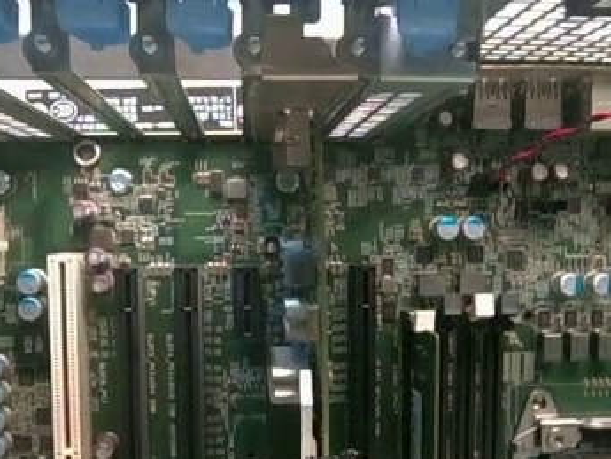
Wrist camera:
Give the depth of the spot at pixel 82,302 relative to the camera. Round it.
24 cm

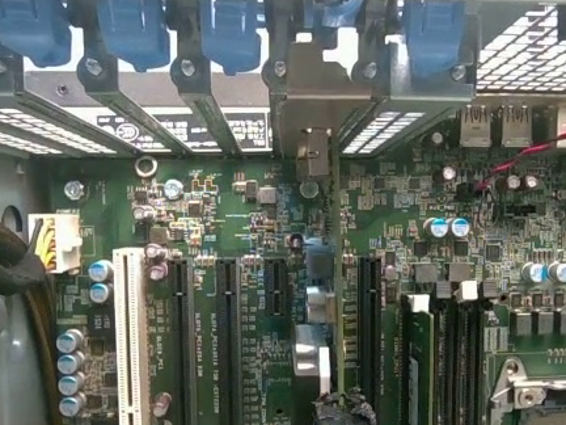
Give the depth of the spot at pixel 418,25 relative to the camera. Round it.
11 cm

